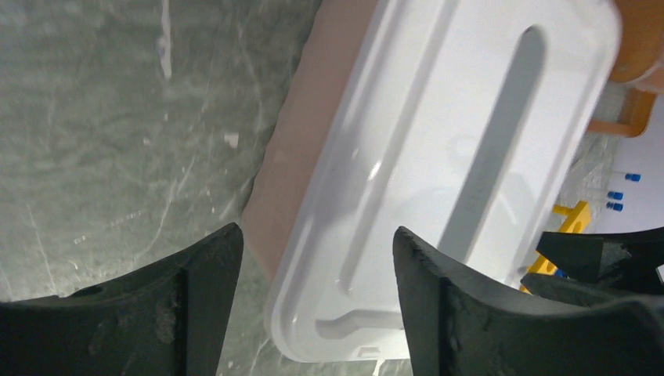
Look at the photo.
distance camera pixel (x=132, y=19)
0.226 m

distance camera pixel (x=200, y=159)
0.271 m

distance camera pixel (x=112, y=309)
0.061 m

